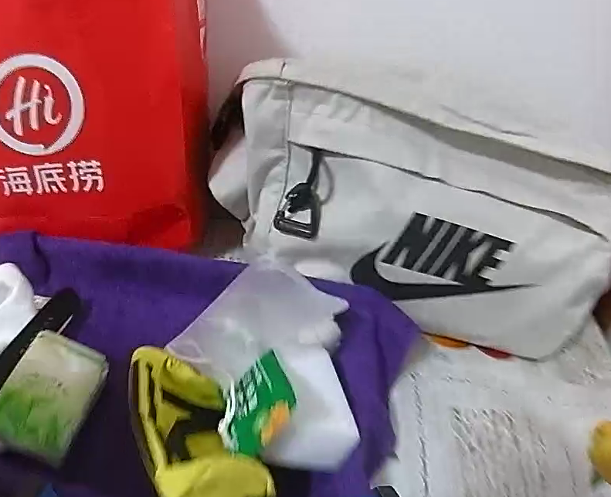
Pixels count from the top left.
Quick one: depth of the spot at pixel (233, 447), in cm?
21.5 cm.
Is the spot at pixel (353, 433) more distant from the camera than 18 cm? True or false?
True.
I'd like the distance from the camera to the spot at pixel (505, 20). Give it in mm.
407 mm.
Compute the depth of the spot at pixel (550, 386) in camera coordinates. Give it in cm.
35.3 cm.
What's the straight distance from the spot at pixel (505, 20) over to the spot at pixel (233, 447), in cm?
45.1 cm.
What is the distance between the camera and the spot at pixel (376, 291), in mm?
348 mm.
